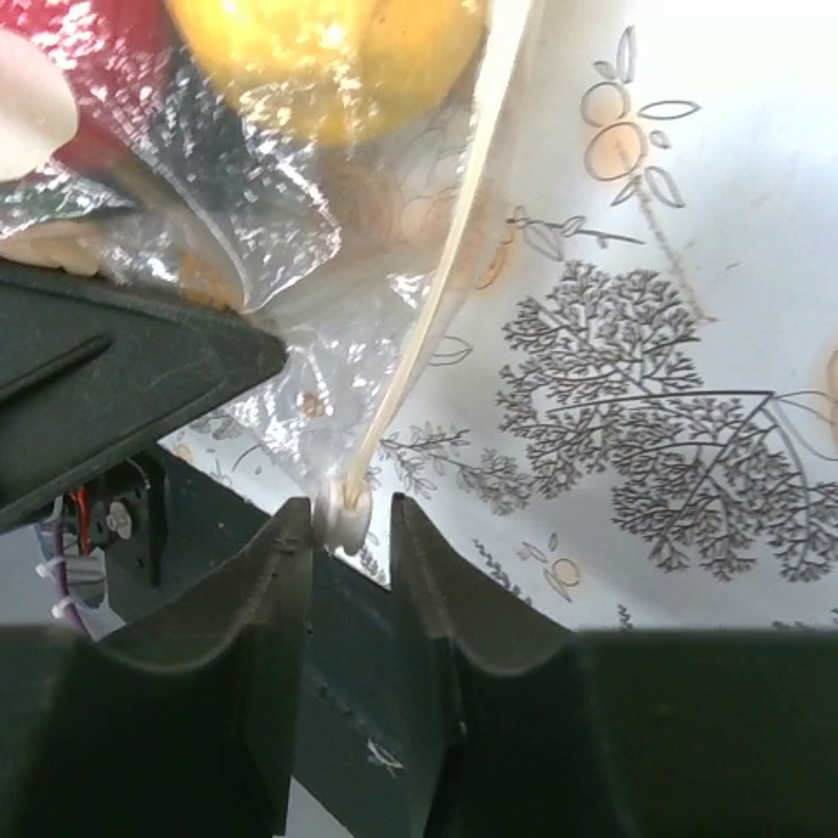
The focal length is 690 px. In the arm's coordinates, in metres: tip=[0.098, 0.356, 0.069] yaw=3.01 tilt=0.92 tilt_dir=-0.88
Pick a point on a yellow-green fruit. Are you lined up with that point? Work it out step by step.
Yellow-green fruit: pixel (323, 70)
Spot straight below the gripper: (350, 514)
Gap right in the image ~ -0.002 m
Gap up in the image ~ 0.087 m
Image right, in the arm's axes = (cos(yaw), sin(yaw)) = (cos(3.01), sin(3.01)) = (-0.991, 0.131)
Image up, in the arm's axes = (-sin(yaw), cos(yaw)) = (-0.131, -0.991)
Move = gap right * image right + gap up * image up = -0.002 * (-0.991, 0.131) + 0.087 * (-0.131, -0.991) = (-0.009, -0.086) m
Goal = tip + move = (0.098, 0.356) + (-0.009, -0.086) = (0.089, 0.270) m
Length of the move = sqrt((-0.009)**2 + (-0.086)**2) = 0.086 m
Lined up (within 0.02 m)? 0.086 >= 0.02, so no
